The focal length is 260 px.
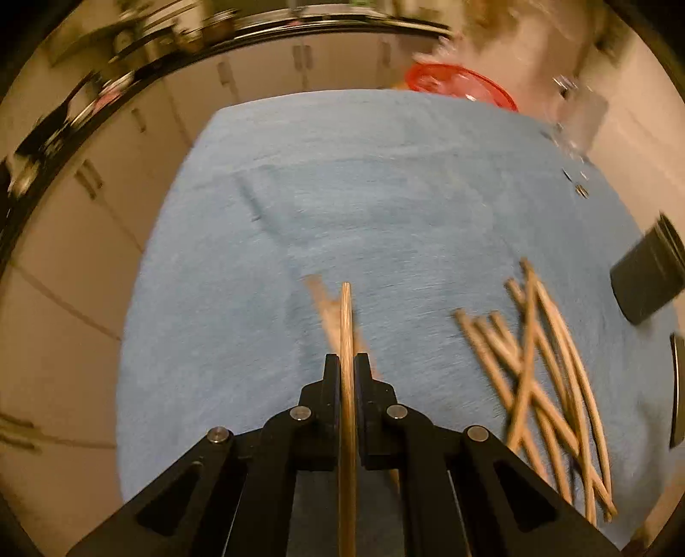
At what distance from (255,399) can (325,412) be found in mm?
75

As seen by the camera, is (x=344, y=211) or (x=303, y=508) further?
(x=344, y=211)

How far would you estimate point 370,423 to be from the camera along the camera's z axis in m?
0.071

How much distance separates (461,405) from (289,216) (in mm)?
175

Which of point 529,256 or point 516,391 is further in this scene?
point 529,256

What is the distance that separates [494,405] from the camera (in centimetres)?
12.6

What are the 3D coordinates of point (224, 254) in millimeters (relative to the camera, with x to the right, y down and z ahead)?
(-86, -29, 177)

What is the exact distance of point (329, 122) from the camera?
26.6 centimetres

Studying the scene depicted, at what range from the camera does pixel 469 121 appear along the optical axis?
28.2 centimetres

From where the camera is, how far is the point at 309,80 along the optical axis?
3.193 ft

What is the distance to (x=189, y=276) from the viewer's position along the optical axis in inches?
6.67

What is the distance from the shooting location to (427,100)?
1.021ft

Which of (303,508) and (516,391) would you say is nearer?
(303,508)

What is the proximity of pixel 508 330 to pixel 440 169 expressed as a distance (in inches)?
6.43

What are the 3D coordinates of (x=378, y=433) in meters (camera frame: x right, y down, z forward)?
(0.011, 0.040, 0.068)

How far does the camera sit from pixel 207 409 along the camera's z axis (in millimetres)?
128

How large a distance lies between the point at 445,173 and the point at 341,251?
137 millimetres
